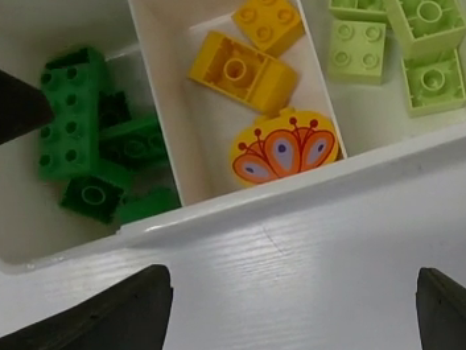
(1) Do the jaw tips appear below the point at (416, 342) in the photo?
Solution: no
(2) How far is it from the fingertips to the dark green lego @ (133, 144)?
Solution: 195mm
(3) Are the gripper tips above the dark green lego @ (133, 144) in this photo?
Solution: no
